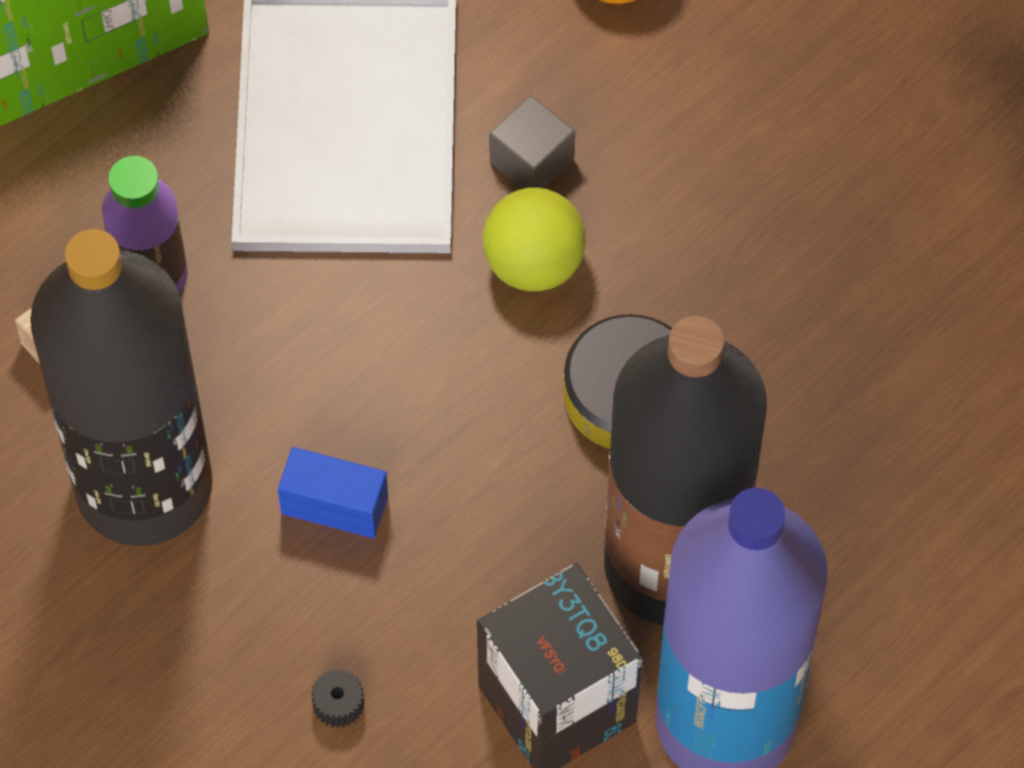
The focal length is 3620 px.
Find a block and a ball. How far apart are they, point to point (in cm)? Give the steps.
Block: at (333, 492), depth ≈ 224.9 cm
Ball: at (534, 239), depth ≈ 230.1 cm
Offset in the image plane ≈ 20.3 cm
Depth offset = 230.1 - 224.9 = 5.2 cm
Straight-line distance = √(offset in the image plane² + depth offset²) = √(20.3² + 5.2²) = 21.0 cm
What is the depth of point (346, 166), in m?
2.392
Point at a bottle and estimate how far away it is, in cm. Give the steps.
Position in the image: (676, 452)
Opposite edges: (609, 466), (756, 475)
Apparent size = √((756 - 609)² + (475 - 466)²) = 147 px
Physical size ≈ 8.5 cm
Distance from the camera = focal length × physical size / apparent size = 3620 × 8.5 / 147 = 209.3 cm
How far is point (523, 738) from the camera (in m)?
2.190
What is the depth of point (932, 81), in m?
2.424
